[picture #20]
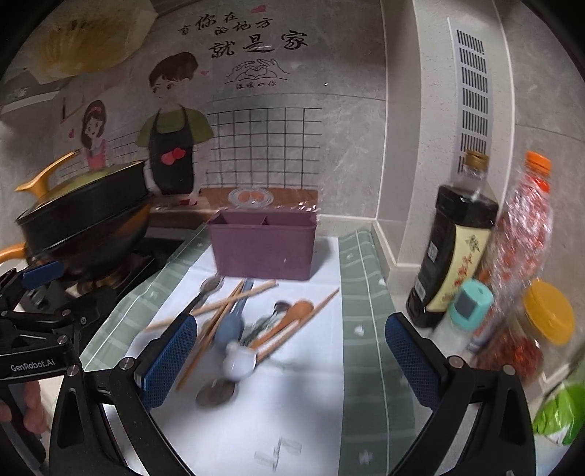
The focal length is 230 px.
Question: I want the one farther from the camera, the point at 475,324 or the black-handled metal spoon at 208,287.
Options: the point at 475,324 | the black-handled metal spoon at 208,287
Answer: the black-handled metal spoon at 208,287

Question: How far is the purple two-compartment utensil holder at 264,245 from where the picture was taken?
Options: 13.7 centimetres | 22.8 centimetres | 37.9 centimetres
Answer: 37.9 centimetres

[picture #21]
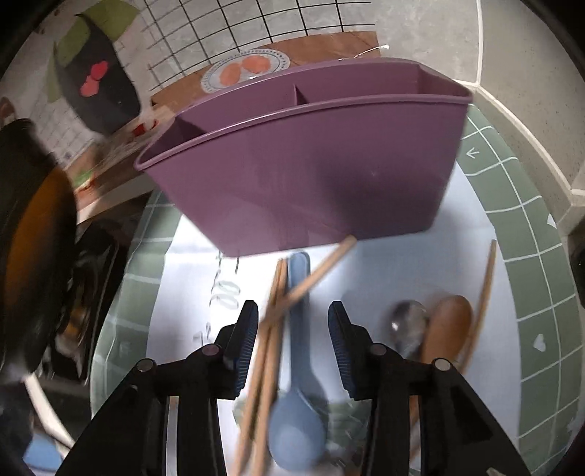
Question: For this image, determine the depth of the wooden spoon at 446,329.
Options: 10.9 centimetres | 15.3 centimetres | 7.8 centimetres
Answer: 10.9 centimetres

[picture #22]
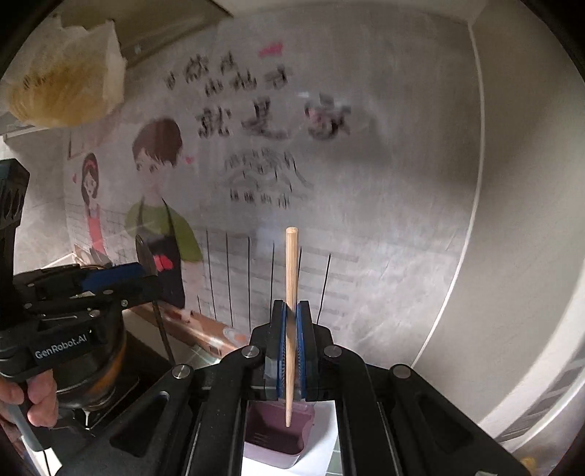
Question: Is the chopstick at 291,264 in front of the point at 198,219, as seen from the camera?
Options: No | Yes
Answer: Yes

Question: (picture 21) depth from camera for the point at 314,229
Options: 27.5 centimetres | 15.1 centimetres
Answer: 15.1 centimetres

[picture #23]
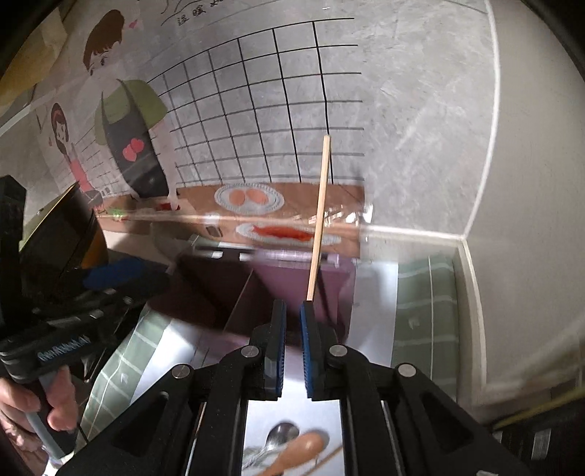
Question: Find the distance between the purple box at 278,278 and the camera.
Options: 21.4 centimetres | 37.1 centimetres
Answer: 21.4 centimetres

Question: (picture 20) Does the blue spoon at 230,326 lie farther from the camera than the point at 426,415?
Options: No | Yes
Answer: Yes

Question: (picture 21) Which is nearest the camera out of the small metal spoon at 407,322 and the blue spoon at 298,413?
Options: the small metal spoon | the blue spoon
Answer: the blue spoon

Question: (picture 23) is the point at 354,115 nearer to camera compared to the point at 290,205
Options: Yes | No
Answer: Yes

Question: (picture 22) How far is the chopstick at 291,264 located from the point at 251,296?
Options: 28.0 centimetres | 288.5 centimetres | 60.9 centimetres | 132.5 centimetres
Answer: 28.0 centimetres

